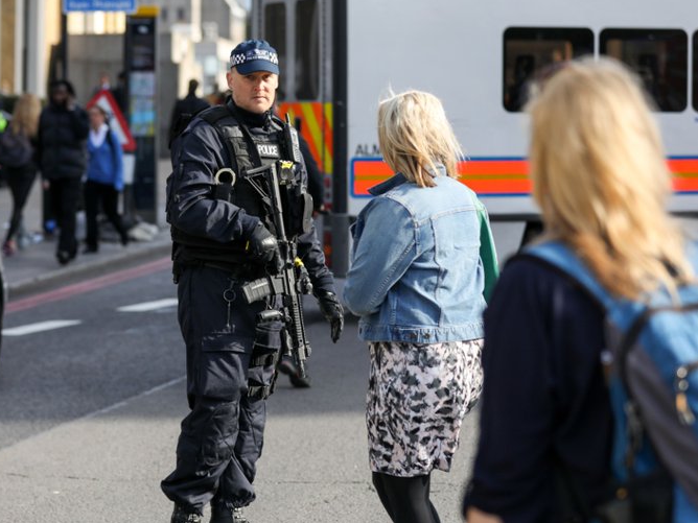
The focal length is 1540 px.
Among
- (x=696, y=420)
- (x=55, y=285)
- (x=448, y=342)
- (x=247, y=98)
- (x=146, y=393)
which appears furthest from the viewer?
(x=55, y=285)

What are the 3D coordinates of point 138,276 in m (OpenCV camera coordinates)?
(-2.14, 0.15, 15.59)

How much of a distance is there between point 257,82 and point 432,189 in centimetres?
108

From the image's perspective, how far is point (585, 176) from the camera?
235 cm

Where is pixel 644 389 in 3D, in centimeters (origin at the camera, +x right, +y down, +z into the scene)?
(44, 19, 229)

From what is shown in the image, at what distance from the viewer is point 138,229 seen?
18.5 metres

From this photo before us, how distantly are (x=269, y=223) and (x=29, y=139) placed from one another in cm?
1224

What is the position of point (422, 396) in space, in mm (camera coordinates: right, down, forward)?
(206, 377, 4312)

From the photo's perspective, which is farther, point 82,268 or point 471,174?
point 82,268

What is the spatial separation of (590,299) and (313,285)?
3068mm

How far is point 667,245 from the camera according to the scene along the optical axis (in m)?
2.37

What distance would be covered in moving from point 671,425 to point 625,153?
16.3 inches

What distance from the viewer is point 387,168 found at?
11168 mm

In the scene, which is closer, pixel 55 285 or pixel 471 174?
pixel 471 174

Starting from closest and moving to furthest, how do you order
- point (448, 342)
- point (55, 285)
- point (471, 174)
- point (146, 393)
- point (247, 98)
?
point (448, 342) < point (247, 98) < point (146, 393) < point (471, 174) < point (55, 285)

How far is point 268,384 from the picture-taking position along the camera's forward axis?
5336 mm

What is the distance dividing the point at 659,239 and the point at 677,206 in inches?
386

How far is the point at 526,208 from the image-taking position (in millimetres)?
11517

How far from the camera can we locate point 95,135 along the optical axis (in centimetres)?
1658

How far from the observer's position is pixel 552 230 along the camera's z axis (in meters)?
2.43

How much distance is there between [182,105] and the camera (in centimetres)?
1714

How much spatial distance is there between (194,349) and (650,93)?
755 cm

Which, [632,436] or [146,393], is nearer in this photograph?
[632,436]
